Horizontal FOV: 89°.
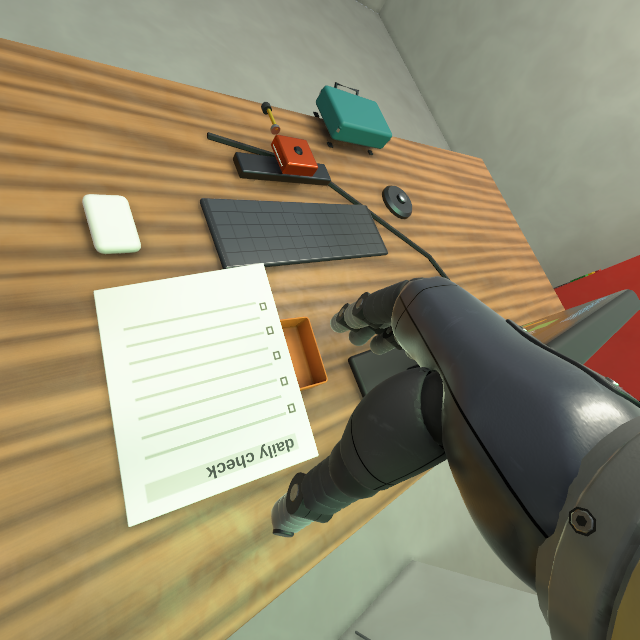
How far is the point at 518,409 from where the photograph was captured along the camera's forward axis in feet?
0.229

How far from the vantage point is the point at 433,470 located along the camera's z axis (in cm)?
177.0

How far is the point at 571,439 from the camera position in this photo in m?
0.062

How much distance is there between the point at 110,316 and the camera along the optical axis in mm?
479

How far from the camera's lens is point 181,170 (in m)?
0.650

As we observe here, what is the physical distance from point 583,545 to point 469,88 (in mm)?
4355

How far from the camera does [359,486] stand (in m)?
0.114

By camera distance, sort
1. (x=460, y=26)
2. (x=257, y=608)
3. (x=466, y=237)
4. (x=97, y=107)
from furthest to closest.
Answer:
(x=460, y=26)
(x=466, y=237)
(x=97, y=107)
(x=257, y=608)

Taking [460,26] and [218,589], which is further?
[460,26]

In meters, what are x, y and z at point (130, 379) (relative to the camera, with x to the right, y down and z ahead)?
(-0.268, 0.084, 0.459)

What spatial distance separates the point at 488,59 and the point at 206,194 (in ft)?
12.717

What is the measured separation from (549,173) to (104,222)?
3.654m

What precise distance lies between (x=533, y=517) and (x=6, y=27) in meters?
2.340

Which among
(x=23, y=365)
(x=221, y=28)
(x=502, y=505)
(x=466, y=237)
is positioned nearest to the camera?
(x=502, y=505)

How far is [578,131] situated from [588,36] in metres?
0.692

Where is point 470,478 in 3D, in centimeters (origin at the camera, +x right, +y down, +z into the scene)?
(3.4, 3.6, 7.4)

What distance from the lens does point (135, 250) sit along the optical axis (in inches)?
20.81

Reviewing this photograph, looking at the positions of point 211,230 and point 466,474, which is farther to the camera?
point 211,230

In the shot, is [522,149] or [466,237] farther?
[522,149]

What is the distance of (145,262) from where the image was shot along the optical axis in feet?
1.786

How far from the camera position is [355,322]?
0.193 meters

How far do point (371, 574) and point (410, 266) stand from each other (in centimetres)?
131.0

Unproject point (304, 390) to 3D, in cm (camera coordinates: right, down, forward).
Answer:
(-2.9, 13.4, 61.5)
